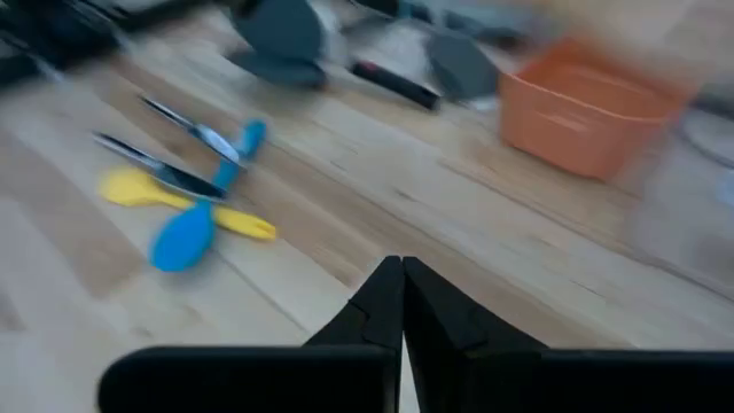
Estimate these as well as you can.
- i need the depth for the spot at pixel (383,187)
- The spot at pixel (383,187) sits about 352 millimetres away.
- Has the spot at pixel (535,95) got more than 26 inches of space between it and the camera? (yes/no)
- No.
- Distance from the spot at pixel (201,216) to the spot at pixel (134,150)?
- My estimate is 147 millimetres.
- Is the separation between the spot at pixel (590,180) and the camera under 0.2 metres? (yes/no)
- No.
